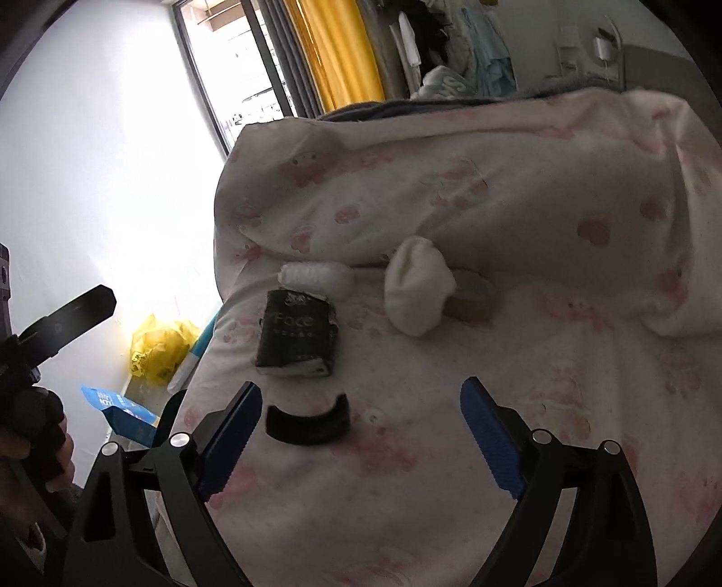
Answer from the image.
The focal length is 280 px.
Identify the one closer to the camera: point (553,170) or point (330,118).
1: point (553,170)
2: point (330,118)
1: point (553,170)
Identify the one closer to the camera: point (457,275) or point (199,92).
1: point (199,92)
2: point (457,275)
2: point (457,275)
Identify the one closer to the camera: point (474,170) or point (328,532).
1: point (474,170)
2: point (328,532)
2: point (328,532)
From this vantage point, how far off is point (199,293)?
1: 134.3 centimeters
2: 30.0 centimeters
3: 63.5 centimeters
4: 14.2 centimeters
1: 134.3 centimeters
